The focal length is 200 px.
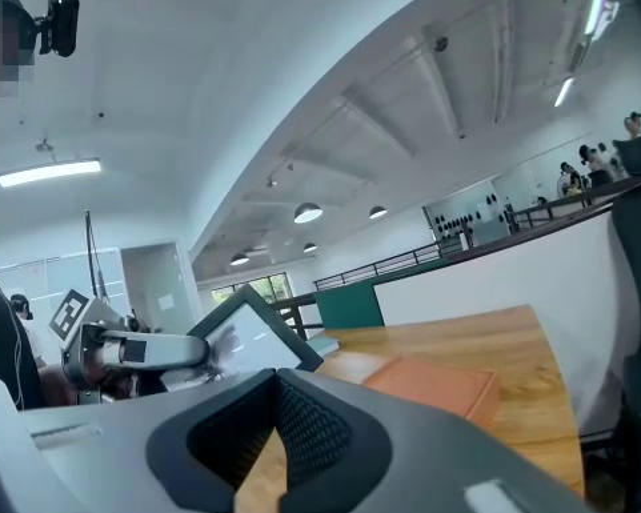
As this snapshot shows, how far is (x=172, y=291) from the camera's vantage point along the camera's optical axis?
8.773 ft

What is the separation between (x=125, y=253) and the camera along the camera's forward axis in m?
2.23

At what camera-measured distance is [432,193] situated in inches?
223.31

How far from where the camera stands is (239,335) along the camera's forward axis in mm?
173

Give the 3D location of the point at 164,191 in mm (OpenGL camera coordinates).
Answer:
(-2669, 1221, -2824)

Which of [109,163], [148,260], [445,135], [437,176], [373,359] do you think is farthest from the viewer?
[437,176]

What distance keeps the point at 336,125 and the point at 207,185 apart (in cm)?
275.3

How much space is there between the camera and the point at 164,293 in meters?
2.66

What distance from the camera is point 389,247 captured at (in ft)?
20.91

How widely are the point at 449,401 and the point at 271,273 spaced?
5.91 m

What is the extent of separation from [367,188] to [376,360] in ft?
21.69

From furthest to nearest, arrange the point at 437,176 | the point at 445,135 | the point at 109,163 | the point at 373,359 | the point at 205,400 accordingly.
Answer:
1. the point at 437,176
2. the point at 445,135
3. the point at 109,163
4. the point at 373,359
5. the point at 205,400

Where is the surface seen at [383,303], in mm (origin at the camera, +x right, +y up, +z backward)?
(294, -212, -924)

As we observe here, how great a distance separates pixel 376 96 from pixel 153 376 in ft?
14.51

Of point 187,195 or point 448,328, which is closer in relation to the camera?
point 448,328

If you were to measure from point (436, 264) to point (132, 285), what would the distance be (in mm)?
4170

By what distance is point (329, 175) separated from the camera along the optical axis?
5160 millimetres

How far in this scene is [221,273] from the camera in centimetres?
518.8

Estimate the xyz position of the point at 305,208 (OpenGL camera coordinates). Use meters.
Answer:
(-0.235, 0.814, -3.390)

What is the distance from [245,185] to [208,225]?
93.3 cm

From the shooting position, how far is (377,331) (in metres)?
0.89

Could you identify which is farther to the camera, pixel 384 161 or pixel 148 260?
pixel 384 161

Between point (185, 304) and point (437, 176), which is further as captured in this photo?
point (437, 176)
